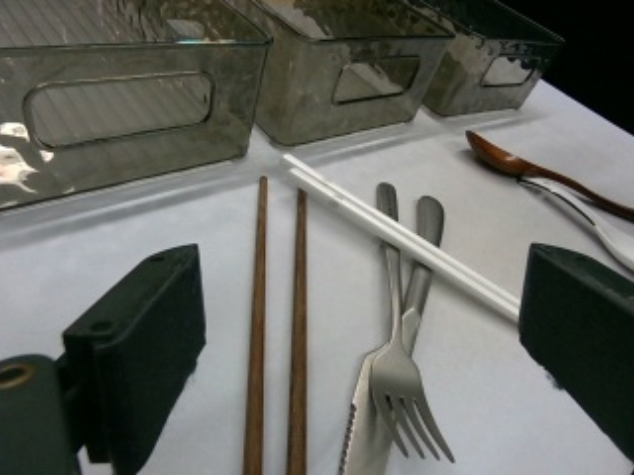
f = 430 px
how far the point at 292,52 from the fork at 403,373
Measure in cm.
Around 18.5 centimetres

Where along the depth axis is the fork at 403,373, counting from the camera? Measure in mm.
Around 189 millimetres

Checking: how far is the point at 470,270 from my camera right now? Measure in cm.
Around 24.3 centimetres

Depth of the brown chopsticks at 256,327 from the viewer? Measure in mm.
Around 191 millimetres

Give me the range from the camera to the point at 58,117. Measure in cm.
Around 18.5 centimetres

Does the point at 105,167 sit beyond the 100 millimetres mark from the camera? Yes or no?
Yes

